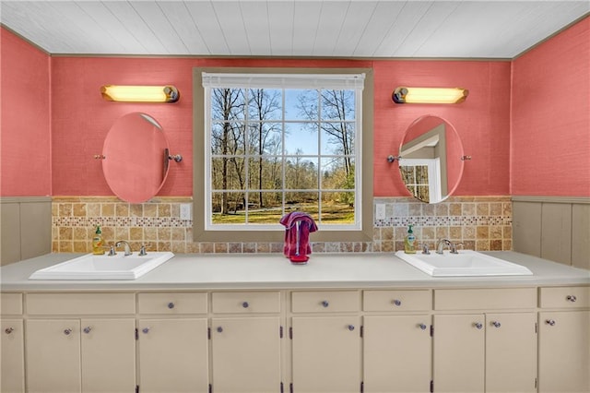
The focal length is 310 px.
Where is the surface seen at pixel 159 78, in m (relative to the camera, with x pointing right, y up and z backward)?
(-1.05, 0.91, -2.39)

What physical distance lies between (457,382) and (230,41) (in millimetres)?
2600

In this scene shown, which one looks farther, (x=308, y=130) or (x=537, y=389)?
(x=308, y=130)

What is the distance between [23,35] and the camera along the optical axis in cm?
212

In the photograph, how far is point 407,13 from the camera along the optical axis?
1827 mm

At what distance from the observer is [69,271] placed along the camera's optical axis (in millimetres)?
1800

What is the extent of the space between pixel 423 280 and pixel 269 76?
5.86 ft

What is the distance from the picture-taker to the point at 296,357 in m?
1.77

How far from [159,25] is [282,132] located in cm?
108

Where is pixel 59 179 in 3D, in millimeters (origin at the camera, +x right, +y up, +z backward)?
(-1835, 133, -2408)

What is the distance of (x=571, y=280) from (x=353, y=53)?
79.7 inches

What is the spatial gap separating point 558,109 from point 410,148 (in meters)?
0.96

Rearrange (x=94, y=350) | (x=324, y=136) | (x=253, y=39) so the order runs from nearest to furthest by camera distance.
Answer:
(x=94, y=350), (x=253, y=39), (x=324, y=136)

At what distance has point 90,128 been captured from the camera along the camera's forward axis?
240cm

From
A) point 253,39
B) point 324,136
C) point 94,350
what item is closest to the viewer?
point 94,350

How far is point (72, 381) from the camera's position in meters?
1.75

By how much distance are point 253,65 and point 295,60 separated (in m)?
0.33

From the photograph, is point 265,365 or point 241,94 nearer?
point 265,365

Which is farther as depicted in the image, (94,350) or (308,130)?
(308,130)

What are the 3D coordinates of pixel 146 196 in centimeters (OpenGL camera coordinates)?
(-114, 0, -237)

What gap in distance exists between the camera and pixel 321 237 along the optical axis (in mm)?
2406

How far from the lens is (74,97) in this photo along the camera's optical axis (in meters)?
2.38

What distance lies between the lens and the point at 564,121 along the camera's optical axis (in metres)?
2.04
